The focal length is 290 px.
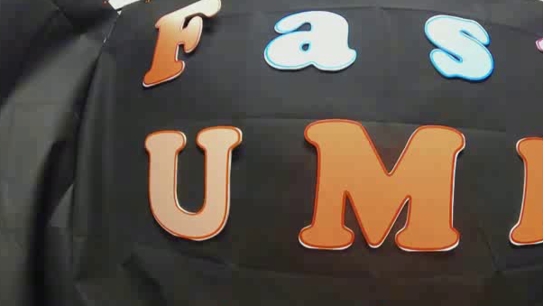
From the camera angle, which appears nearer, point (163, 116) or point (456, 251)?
point (456, 251)

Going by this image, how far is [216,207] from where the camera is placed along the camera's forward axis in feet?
2.20

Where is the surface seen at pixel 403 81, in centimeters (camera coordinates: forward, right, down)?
(62.1, 30.9, -20.1)

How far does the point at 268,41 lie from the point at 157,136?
1.364ft

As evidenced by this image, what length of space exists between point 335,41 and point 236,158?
1.375ft

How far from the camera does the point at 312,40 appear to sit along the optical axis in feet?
2.28

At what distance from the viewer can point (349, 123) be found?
624 millimetres

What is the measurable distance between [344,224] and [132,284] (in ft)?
2.24

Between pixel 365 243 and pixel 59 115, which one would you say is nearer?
pixel 365 243

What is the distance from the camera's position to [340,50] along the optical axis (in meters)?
0.68

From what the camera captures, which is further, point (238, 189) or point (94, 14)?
point (94, 14)

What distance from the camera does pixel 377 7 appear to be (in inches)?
26.38

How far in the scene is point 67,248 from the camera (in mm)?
643

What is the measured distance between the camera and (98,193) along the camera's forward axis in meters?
0.77

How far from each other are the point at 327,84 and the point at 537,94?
56.4 centimetres

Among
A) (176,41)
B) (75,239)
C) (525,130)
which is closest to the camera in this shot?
(525,130)

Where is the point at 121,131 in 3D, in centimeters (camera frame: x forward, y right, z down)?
(81.3, -46.8, -8.6)

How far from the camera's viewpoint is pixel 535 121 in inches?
19.42

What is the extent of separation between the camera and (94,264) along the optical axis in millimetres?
699

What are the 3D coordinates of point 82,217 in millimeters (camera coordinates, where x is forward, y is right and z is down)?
(716, -577, 200)

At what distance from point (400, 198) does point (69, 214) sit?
2.952 feet

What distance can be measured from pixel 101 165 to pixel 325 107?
0.69m

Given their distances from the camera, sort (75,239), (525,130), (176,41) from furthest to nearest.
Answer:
(176,41), (75,239), (525,130)
